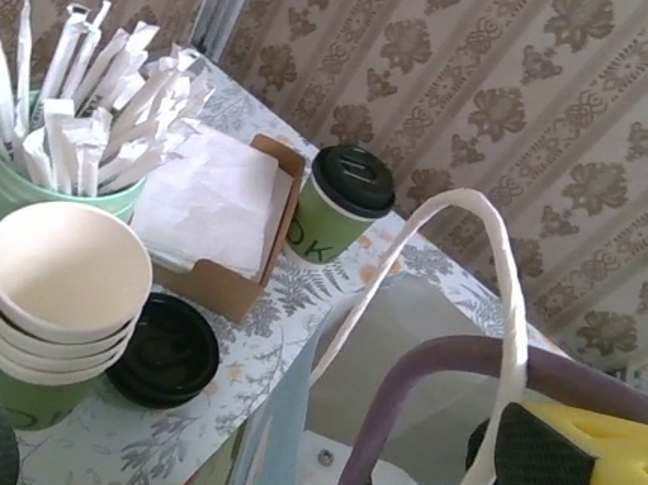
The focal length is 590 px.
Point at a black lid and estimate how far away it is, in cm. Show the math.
Position in the image: (354, 178)
Endpoints: (318, 155), (392, 204)
Apparent size = sqrt((392 - 318)^2 + (204 - 155)^2) = 89 px
Actual size ≈ 8.4 cm
Depth = focal length * actual size / apparent size = 590 * 8.4 / 89 = 55.7 cm
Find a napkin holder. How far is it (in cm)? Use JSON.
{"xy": [210, 283], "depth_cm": 51.0}
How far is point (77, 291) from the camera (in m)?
0.37
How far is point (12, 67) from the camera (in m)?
0.63
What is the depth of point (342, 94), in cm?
81.6
